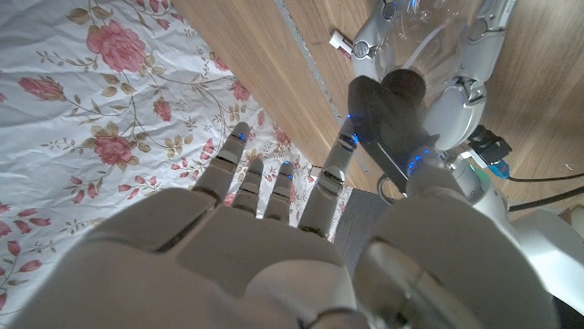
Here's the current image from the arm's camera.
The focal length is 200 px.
Question: Checking: how far is the spot at pixel 345,98 from my camera right now in cm? Reply in plain English.
Answer: From where the picture was taken, the spot at pixel 345,98 is about 44.6 cm away.

Question: The spot at pixel 182,234 is it farther from camera than the spot at pixel 90,74?
Answer: no

Question: Let me know the depth of the spot at pixel 53,104. Answer in cm. Reply in plain English.
Answer: From where the picture was taken, the spot at pixel 53,104 is about 33.0 cm away.

Question: How much distance lies between the spot at pixel 115,160 and the spot at pixel 370,181, point to point in cm? Reply in plain English.
Answer: Straight-line distance, the spot at pixel 115,160 to the spot at pixel 370,181: 74.9 cm.

Question: Depth estimate for the spot at pixel 80,48, please. Answer in cm. Reply in plain English.
Answer: Looking through the camera, the spot at pixel 80,48 is about 34.2 cm away.

Question: Estimate depth: the spot at pixel 370,181. Answer in cm. Reply in plain English.
Answer: From the look of it, the spot at pixel 370,181 is 78.7 cm from the camera.

